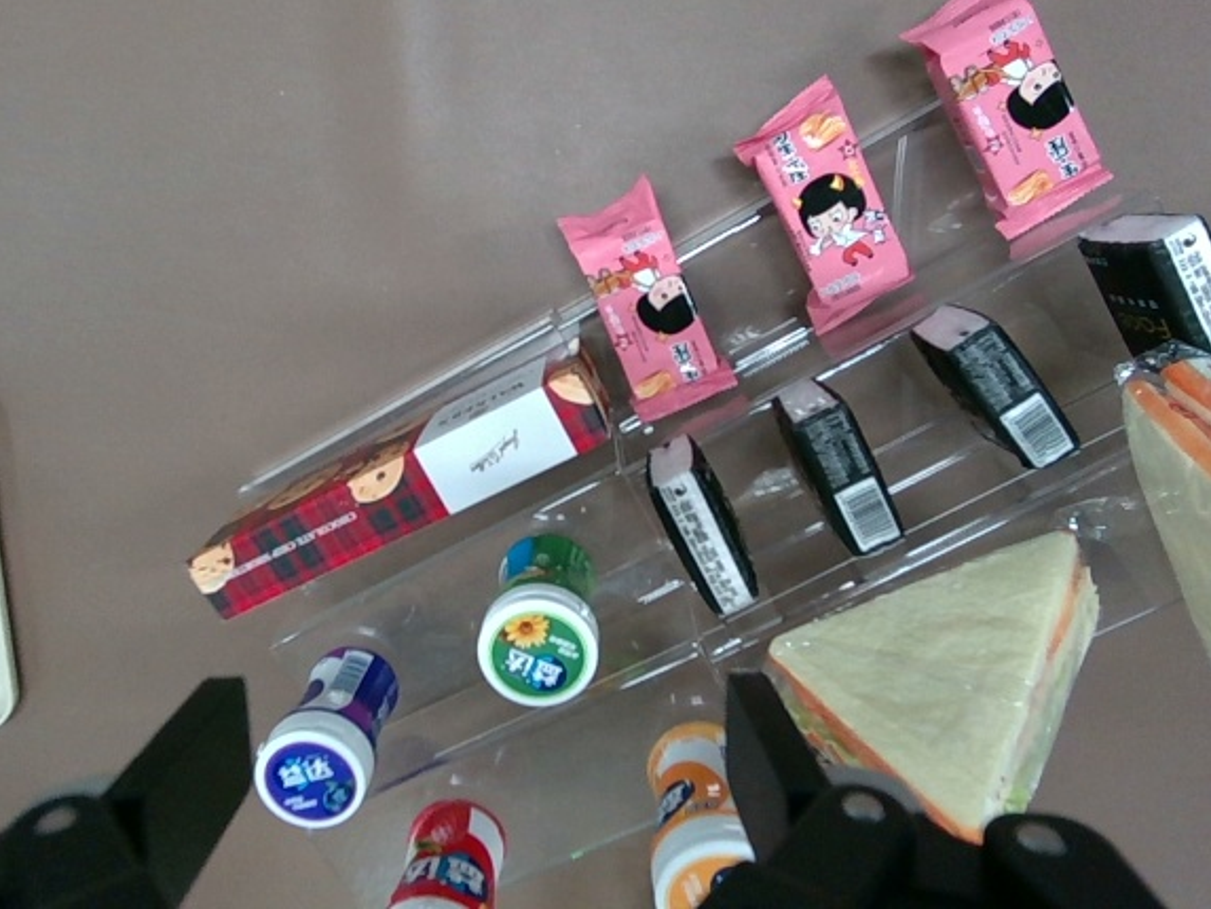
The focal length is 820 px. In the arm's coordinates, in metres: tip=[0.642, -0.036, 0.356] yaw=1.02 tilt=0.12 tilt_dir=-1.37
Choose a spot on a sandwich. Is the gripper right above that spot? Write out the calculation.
Sandwich: at (933, 685)
Spot straight below the gripper: (572, 404)
Offset right in the picture ≈ 0.145 m
Offset up in the picture ≈ -0.092 m
Picture right, in the arm's axes = (cos(yaw), sin(yaw)) = (cos(1.02), sin(1.02)) = (0.523, 0.852)
Picture up, in the arm's axes = (-sin(yaw), cos(yaw)) = (-0.852, 0.523)
Move = offset right × picture right + offset up × picture up = 0.145 × (0.523, 0.852) + (-0.092) × (-0.852, 0.523) = (0.154, 0.075) m
Goal = tip + move = (0.642, -0.036) + (0.154, 0.075) = (0.796, 0.039) m
Length of the move = √(0.154² + 0.075²) = 0.171 m
Lined up (within 0.02 m)? 0.171 ≥ 0.02, so no
